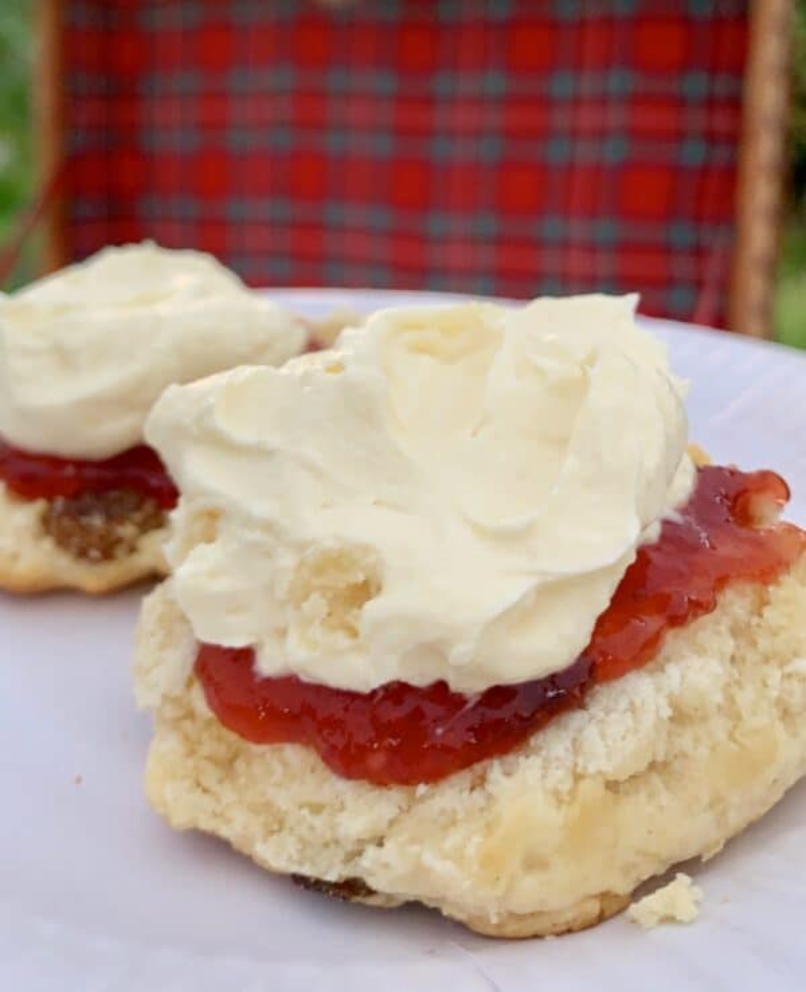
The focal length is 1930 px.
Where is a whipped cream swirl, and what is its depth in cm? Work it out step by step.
Location: (425, 493)
Endpoints: (171, 557), (683, 424)
Apparent span = √((683 - 171)² + (557 - 424)²) = 529 px
Real span ≈ 4.8 cm
Distance from the camera = focal length · real span / apparent span = 1930 · 4.8 / 529 = 17.5 cm
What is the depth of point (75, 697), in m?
0.207
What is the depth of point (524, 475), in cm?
17.5
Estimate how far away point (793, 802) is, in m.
0.177
